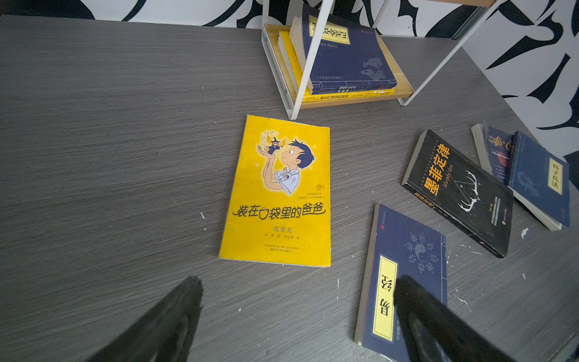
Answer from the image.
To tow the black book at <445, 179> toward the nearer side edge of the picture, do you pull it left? No.
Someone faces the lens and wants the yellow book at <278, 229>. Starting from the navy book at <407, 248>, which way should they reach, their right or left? Right.
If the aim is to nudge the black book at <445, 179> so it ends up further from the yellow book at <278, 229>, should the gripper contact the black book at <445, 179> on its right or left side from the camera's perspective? Left.
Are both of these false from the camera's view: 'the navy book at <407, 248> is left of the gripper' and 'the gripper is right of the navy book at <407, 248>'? Yes.
